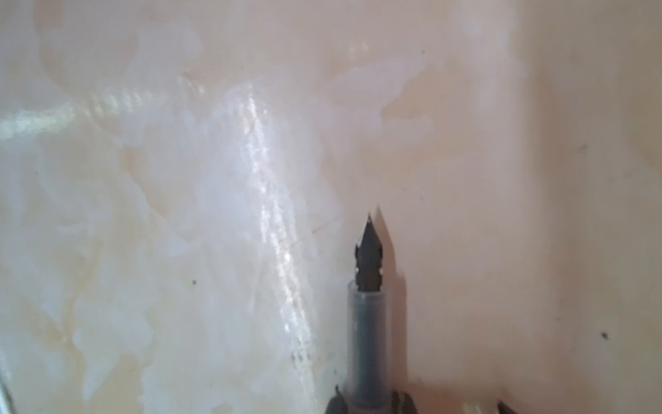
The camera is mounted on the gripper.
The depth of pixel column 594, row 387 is 3.3 inches.
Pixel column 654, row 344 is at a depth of 3.2 inches.
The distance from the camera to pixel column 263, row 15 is 3.4 inches.
